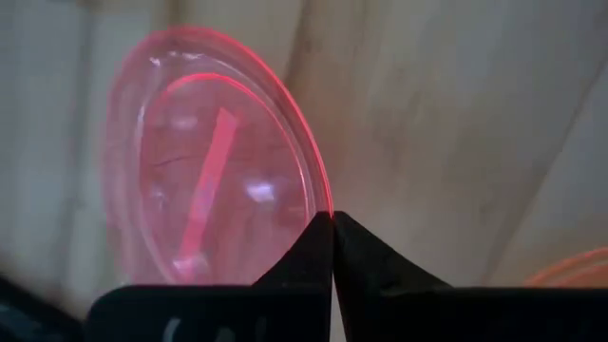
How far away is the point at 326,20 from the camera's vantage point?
0.145 metres

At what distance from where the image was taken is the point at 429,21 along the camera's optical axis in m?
0.133

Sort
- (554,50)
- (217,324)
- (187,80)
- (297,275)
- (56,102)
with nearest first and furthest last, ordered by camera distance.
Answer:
(217,324)
(297,275)
(554,50)
(187,80)
(56,102)

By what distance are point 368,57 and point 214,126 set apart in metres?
0.083

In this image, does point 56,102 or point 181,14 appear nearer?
point 181,14

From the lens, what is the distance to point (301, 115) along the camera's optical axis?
0.154 metres

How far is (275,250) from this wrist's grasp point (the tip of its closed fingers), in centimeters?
5.4

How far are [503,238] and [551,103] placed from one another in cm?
6.3

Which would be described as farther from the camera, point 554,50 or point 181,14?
point 181,14

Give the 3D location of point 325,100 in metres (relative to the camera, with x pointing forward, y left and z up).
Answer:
(0.152, -0.009, 0.037)

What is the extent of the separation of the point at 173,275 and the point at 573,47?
0.218 metres

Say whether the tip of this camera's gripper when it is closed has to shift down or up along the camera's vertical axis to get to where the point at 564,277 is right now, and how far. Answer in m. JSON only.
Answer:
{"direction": "down", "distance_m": 0.028}

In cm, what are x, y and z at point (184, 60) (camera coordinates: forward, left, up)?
(16.4, 6.5, 6.1)

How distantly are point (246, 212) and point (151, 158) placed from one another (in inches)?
2.61

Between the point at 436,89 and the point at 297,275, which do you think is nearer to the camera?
the point at 297,275

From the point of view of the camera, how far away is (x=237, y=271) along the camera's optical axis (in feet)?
0.531

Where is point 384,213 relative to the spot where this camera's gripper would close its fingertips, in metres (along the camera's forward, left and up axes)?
(0.046, -0.029, 0.000)

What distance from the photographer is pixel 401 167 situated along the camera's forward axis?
0.487ft

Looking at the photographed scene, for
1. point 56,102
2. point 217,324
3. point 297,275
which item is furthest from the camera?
point 56,102

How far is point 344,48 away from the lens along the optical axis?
0.145 m

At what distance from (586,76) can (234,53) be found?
0.154 m

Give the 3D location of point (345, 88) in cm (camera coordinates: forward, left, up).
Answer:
(14.9, -1.9, 4.2)

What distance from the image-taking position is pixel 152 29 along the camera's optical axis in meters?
0.170

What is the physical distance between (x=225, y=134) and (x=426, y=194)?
104 mm

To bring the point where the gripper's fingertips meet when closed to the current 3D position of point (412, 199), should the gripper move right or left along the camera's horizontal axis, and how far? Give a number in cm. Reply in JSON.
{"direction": "right", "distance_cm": 4.2}

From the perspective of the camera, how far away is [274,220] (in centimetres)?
15.4

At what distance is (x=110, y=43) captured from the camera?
180 millimetres
